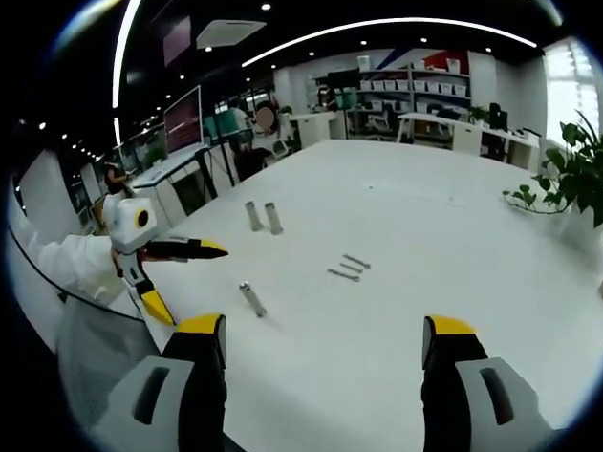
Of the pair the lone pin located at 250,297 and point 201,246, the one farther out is point 201,246.
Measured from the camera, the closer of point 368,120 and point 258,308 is point 258,308.
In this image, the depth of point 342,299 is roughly 26.1 cm.
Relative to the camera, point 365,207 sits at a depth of 44.4 cm.
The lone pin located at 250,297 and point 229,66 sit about 204.1 cm from each other.
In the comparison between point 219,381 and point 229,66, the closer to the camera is point 219,381.
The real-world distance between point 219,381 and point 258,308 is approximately 19.3 cm.
